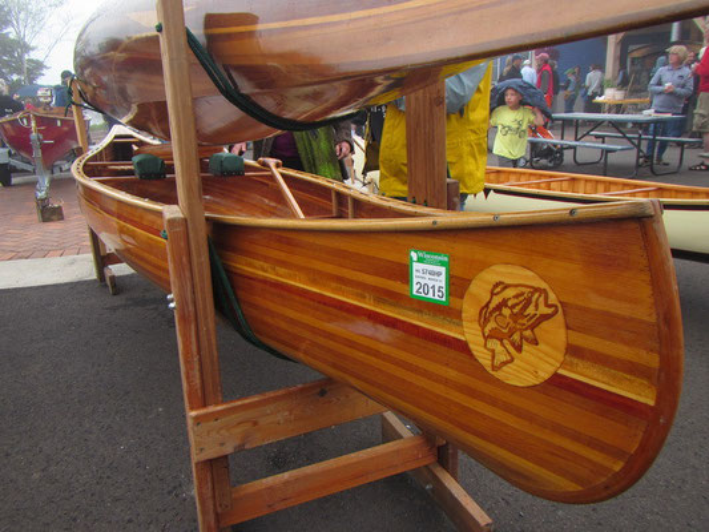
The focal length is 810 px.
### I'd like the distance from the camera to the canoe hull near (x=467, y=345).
8.6 ft

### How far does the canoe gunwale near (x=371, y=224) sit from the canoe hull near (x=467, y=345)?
1.7 ft

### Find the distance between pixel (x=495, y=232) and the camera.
8.2 ft

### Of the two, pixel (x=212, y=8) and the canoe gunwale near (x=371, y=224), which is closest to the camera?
the canoe gunwale near (x=371, y=224)

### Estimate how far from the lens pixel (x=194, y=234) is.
10.7 ft

